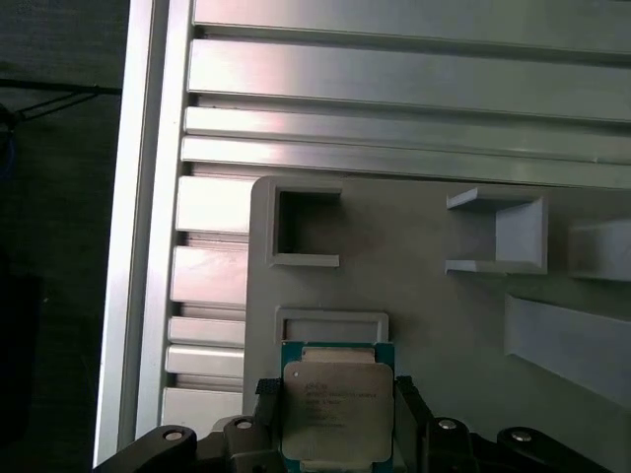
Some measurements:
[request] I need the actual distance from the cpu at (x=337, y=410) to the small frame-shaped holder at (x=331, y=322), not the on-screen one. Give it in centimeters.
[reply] Approximately 5.7cm
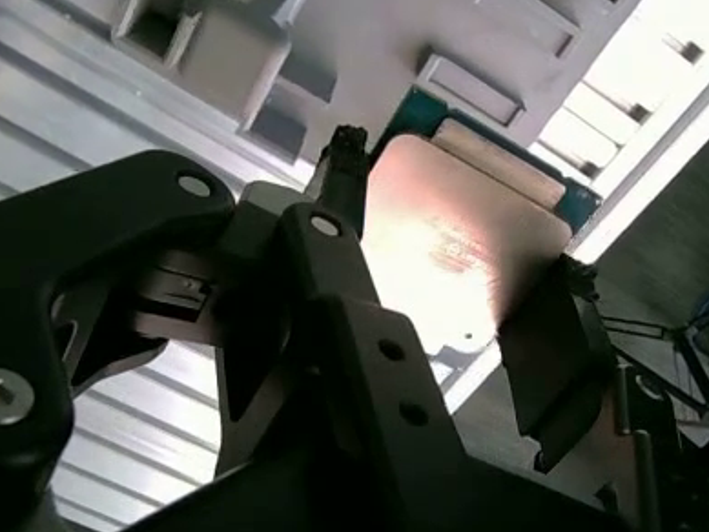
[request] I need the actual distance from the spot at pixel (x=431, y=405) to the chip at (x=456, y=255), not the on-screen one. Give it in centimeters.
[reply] Approximately 6.9cm
